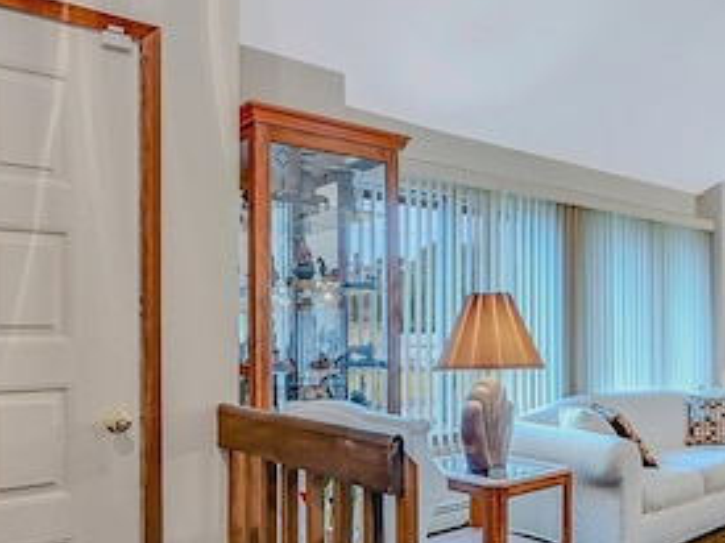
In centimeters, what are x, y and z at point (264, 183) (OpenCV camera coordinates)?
(-32, -30, 278)

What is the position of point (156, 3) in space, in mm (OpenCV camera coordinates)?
(-586, -780, 2451)

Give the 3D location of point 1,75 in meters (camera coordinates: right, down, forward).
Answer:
(-0.92, -0.50, 2.19)

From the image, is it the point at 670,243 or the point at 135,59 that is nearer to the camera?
the point at 135,59

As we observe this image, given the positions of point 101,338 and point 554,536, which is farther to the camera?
point 554,536

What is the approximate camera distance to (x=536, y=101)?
4.10m

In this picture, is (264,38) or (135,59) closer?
(135,59)

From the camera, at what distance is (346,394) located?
3093 mm

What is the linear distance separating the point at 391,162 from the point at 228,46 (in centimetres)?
85

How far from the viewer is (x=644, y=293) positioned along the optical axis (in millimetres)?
5156

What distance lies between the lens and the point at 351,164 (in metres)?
3.12

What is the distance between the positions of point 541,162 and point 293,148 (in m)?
2.20

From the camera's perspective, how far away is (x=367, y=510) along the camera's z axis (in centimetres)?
173

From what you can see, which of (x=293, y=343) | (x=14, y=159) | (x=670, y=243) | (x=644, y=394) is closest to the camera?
(x=14, y=159)

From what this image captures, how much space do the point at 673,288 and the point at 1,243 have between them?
15.0ft

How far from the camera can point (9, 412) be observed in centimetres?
210

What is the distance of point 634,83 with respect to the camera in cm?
413

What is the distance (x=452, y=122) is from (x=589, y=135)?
97 cm

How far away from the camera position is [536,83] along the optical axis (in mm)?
3943

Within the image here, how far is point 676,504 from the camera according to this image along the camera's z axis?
3452mm

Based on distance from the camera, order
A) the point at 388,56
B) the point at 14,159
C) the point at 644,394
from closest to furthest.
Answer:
the point at 14,159 → the point at 388,56 → the point at 644,394

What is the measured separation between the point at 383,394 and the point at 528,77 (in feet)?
6.08

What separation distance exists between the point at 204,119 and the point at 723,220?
4.44 meters
